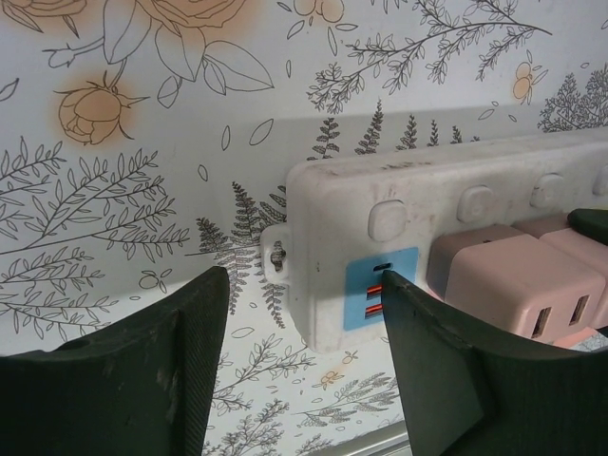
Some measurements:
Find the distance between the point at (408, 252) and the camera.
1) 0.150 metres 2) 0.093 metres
1)
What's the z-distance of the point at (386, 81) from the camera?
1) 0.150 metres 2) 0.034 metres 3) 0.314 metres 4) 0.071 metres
1)
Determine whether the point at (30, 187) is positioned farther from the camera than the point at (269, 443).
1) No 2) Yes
1)
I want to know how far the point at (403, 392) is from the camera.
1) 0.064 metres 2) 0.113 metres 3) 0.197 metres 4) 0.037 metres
2)
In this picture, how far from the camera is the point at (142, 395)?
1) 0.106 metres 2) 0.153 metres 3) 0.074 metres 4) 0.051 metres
3)
